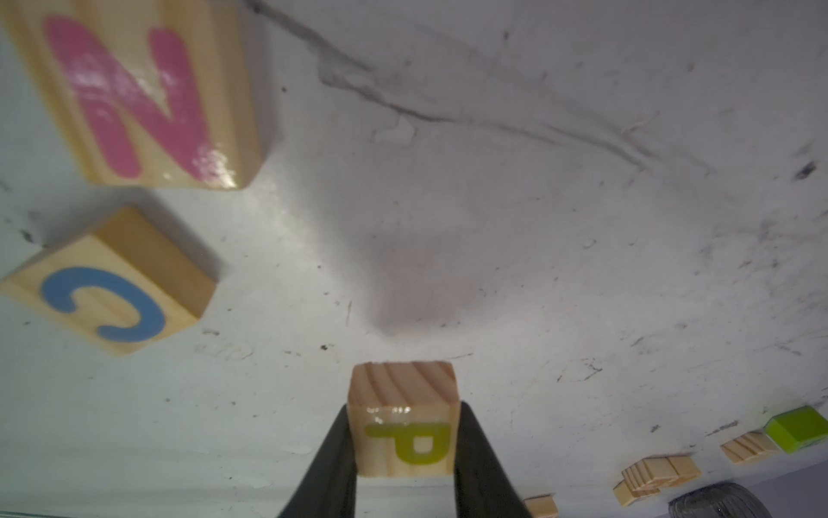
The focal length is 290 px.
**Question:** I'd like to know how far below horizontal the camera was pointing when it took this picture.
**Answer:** ~51 degrees

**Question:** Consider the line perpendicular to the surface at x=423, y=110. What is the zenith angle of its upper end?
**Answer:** ~0 degrees

